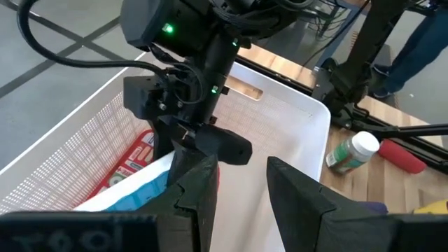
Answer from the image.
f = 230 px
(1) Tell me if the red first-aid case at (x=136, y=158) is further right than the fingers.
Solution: nope
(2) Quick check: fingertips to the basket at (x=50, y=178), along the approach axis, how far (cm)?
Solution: 13.1 cm
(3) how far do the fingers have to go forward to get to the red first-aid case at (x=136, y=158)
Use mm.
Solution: 245 mm
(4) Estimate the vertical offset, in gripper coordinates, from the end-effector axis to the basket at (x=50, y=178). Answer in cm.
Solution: down by 9.0 cm
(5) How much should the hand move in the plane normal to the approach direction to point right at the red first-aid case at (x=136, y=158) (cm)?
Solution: left by 16.2 cm, down by 12.4 cm
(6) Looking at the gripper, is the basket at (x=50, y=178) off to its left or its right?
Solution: left
